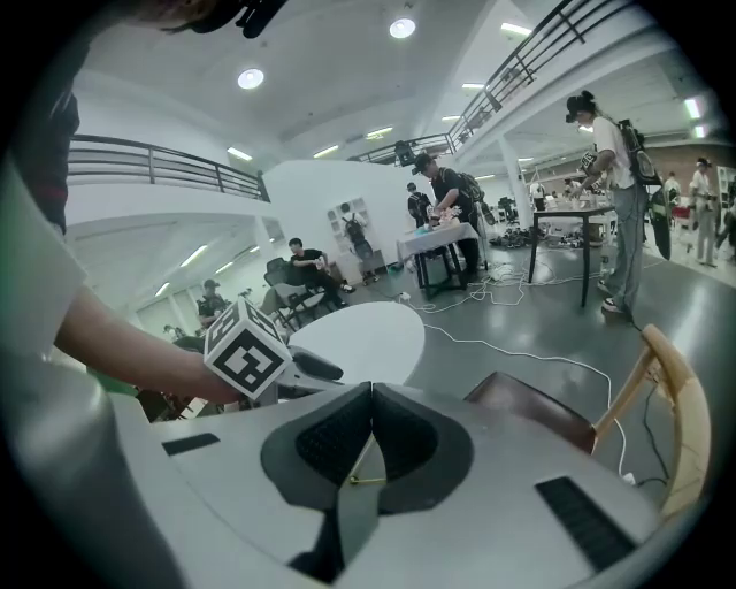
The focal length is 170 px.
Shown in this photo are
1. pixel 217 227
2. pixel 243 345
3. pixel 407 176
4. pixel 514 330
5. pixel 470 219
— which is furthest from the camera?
pixel 407 176

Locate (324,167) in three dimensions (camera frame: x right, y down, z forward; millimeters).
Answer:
(-1238, -3466, 4037)

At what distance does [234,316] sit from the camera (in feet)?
0.532

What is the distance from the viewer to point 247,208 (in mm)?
3302

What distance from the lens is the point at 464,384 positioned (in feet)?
3.030

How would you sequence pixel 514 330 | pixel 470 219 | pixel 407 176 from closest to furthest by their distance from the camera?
1. pixel 514 330
2. pixel 470 219
3. pixel 407 176

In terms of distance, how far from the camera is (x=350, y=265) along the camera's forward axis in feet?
14.580

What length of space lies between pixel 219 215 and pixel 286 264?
5.766ft

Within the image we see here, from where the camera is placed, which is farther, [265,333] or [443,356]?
[443,356]

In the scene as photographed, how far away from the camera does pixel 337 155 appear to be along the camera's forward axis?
7265 millimetres

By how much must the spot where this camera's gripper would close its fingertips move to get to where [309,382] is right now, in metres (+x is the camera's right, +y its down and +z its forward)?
(-0.073, 0.065, 0.103)

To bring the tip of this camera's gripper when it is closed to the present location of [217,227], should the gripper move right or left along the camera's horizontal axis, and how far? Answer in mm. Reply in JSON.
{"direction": "left", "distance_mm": 3839}

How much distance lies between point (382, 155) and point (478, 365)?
727.3 centimetres

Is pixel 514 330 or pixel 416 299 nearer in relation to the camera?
pixel 514 330

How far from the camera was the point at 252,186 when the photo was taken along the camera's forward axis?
153.81 inches

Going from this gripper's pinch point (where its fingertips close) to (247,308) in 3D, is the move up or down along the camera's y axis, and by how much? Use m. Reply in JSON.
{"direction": "up", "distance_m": 0.036}

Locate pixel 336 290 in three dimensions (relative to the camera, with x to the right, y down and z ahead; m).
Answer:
(-0.621, -0.065, 3.138)

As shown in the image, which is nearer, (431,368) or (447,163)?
(431,368)

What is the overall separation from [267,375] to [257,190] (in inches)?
235.69

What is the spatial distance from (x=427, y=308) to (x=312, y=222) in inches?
156.37

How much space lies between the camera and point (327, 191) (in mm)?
4204

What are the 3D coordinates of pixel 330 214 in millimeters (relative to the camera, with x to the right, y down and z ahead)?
(-1057, -2127, 4327)

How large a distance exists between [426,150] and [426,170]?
5.679m

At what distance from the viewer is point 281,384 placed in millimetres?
173

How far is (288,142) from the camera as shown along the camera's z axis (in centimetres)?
548.5

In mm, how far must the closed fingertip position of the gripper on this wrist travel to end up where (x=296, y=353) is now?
182

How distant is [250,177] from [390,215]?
13.827 ft
